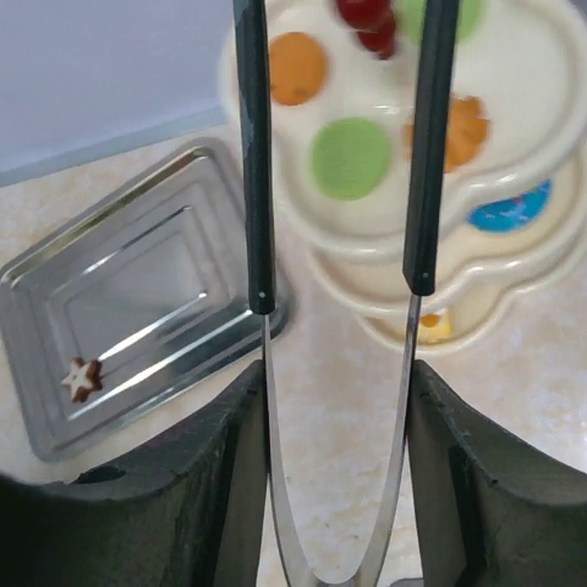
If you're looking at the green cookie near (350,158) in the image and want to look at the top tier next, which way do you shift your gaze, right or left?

Right.

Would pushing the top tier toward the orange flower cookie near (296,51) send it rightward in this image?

No.

